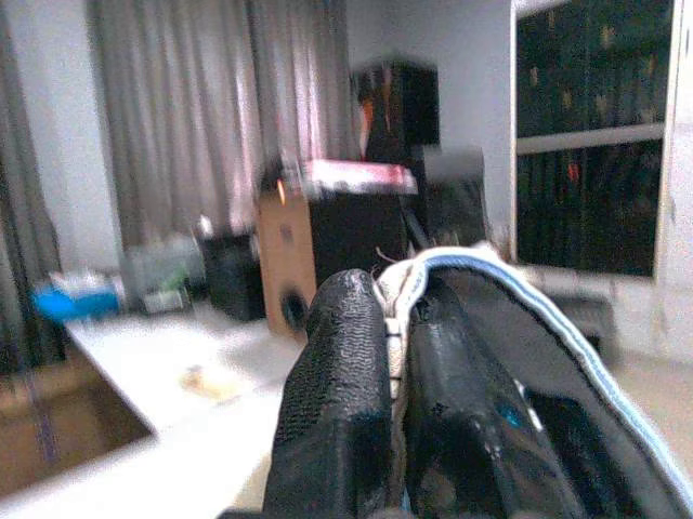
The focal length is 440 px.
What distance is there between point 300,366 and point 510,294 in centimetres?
5.7

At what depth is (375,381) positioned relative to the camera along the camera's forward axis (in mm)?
61

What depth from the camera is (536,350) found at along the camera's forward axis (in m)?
0.108

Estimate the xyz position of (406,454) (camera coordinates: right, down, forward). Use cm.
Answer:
(0.9, 2.9, 6.5)

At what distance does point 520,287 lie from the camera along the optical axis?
0.331 ft

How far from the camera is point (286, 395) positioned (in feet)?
0.212

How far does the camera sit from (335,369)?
0.063 m

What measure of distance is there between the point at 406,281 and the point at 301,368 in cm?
2.8

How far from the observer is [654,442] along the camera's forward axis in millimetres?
104

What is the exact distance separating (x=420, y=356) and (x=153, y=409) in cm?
91.1

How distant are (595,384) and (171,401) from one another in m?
0.897

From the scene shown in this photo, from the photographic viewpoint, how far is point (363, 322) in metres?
0.070

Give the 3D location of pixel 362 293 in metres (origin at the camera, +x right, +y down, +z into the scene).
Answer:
(0.003, 0.006, 0.078)

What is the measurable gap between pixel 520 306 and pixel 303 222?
799 mm

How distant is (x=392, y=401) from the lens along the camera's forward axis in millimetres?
67

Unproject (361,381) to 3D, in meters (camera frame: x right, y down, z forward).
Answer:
(0.002, 0.017, 0.060)

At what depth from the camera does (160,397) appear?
0.887 metres
